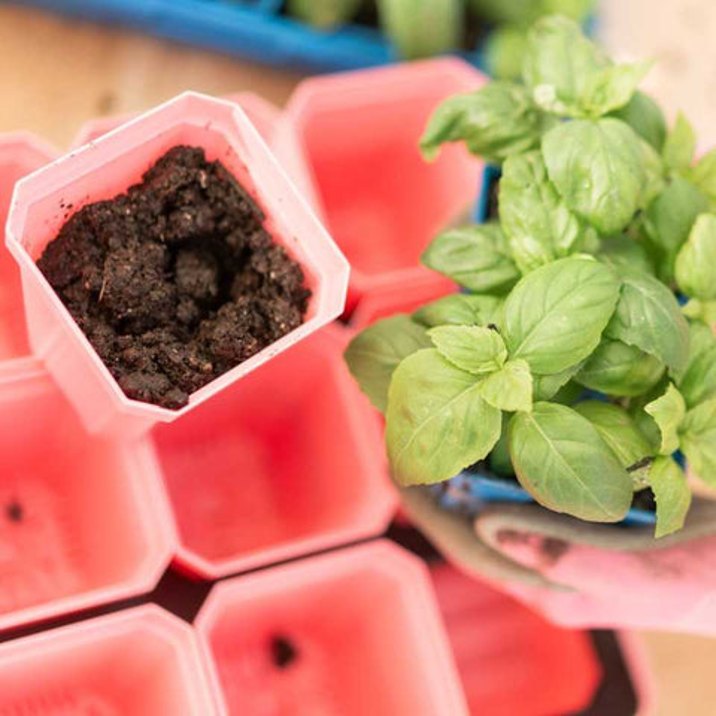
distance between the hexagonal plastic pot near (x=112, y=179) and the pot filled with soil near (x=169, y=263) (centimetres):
2.7
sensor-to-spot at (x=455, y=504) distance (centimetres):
42.7
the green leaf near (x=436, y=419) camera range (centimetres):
35.7
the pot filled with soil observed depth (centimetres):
38.3
